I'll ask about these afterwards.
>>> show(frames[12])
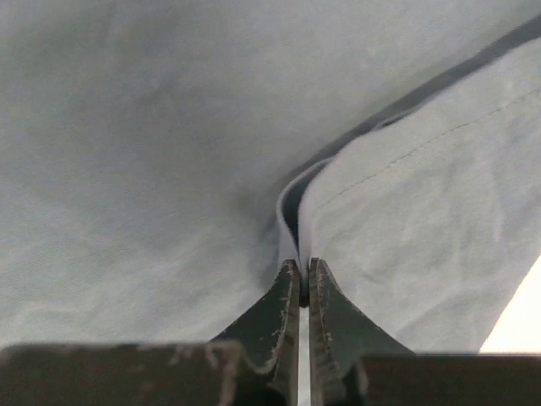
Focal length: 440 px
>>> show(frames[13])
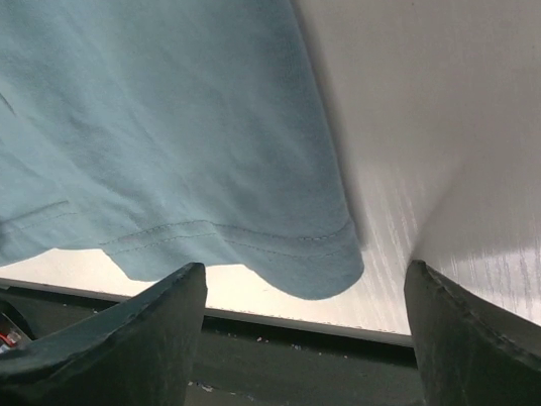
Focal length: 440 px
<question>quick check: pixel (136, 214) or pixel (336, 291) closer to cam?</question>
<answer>Pixel (336, 291) is in front.</answer>
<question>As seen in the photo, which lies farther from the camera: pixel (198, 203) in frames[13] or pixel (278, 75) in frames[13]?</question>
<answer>The farther one is pixel (198, 203) in frames[13].</answer>
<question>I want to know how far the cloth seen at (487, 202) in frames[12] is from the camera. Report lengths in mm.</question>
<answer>Around 157 millimetres.</answer>
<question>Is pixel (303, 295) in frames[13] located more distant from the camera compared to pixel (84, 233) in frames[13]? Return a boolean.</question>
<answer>false</answer>
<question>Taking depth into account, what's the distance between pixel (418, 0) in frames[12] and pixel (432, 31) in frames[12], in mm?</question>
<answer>It's about 11 millimetres.</answer>
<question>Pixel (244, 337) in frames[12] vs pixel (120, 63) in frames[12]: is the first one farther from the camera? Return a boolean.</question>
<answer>false</answer>
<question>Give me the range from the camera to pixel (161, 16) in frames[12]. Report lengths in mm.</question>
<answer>It's 130 millimetres away.</answer>
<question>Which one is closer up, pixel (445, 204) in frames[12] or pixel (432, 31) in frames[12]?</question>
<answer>Should be pixel (432, 31) in frames[12].</answer>
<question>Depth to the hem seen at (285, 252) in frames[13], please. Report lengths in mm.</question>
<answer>Roughly 157 millimetres.</answer>
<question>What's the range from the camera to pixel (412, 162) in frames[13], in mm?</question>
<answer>Estimated at 121 millimetres.</answer>
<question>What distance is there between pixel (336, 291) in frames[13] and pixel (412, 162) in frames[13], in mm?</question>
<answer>Best guess: 61 millimetres.</answer>
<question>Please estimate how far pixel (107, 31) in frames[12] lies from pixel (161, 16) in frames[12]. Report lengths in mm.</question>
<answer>approx 16 millimetres</answer>
